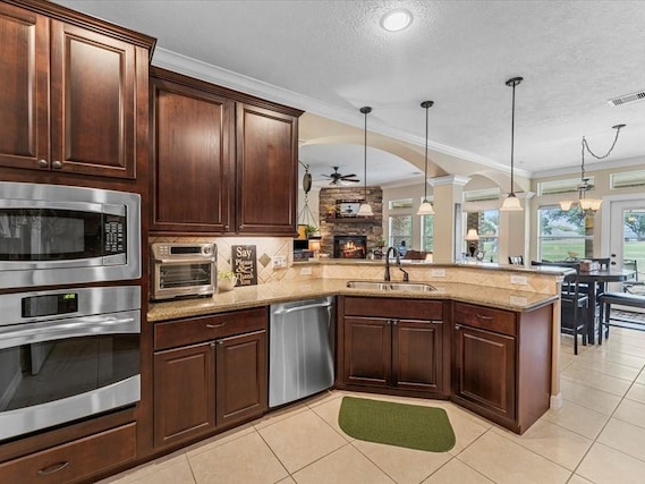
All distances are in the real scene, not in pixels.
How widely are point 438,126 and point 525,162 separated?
3180 millimetres

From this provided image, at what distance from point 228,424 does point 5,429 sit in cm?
118

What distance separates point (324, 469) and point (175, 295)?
1.47 m

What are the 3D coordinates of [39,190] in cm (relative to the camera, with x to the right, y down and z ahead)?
(-138, -25, 149)

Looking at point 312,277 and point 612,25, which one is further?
point 312,277

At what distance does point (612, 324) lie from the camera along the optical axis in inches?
180

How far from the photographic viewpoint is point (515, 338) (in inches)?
88.6

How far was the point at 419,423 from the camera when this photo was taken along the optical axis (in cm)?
236

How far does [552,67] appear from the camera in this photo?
8.93 ft

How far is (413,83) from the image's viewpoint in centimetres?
294

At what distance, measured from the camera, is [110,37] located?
67.6 inches

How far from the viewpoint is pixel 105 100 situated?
1.71 m

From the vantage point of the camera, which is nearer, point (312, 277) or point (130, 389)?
point (130, 389)

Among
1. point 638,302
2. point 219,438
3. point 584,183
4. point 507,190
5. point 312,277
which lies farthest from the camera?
point 507,190

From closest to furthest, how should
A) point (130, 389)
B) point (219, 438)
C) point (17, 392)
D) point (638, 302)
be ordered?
point (17, 392), point (130, 389), point (219, 438), point (638, 302)

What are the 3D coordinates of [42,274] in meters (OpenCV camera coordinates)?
(-1.38, 0.16, 1.50)

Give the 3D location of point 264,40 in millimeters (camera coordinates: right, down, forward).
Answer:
(-418, -1443, 2251)

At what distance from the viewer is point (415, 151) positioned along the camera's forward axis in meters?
4.64

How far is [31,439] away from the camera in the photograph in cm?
150

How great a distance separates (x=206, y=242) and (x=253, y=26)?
1.66 metres

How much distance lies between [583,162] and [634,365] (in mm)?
3756

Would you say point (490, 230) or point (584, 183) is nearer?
point (584, 183)

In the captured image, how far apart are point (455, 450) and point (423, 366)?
65cm
